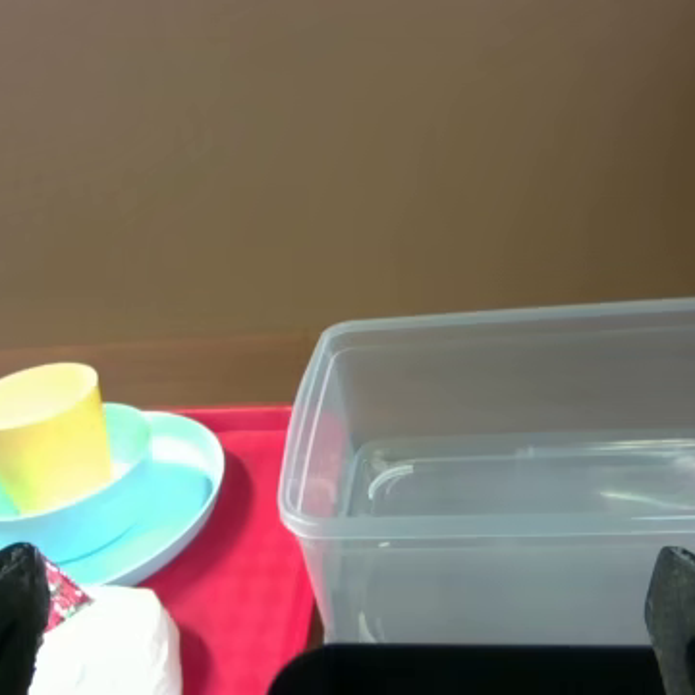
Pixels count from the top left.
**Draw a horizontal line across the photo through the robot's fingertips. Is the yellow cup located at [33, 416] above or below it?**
above

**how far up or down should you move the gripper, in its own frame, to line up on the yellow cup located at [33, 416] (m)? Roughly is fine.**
down by 0.11 m

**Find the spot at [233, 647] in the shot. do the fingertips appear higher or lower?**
higher

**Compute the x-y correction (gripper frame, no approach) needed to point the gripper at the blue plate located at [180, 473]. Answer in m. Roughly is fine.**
left by 0.11 m; down by 0.18 m

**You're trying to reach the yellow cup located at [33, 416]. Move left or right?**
left

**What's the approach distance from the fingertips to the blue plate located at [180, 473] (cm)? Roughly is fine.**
27 cm

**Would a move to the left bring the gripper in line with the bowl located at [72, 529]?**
yes

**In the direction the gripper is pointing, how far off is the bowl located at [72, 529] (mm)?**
193 mm

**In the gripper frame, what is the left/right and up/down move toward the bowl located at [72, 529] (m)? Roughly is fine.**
left by 0.15 m; down by 0.16 m

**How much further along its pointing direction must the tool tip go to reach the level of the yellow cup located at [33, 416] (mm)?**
230 mm

